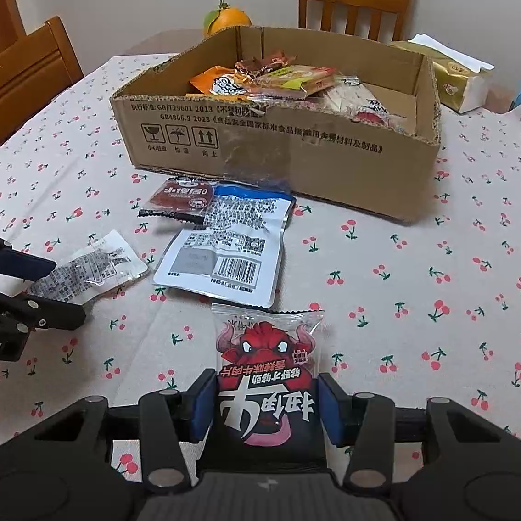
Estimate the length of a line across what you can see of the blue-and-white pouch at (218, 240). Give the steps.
Actual span ≈ 7.3 cm
Endpoints: (178, 233), (280, 252)
Span in the image = √((280 - 178)² + (252 - 233)²) = 104 px
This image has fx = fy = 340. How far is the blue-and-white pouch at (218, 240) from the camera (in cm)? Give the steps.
Distance = focal length · actual span / span in the image = 340 · 7.3 / 104 = 23.9 cm
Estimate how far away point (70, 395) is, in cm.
18.3
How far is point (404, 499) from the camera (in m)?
0.05
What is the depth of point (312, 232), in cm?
24.3
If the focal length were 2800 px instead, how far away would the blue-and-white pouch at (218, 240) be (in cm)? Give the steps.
Distance = focal length · actual span / span in the image = 2800 · 7.3 / 104 = 196.5 cm
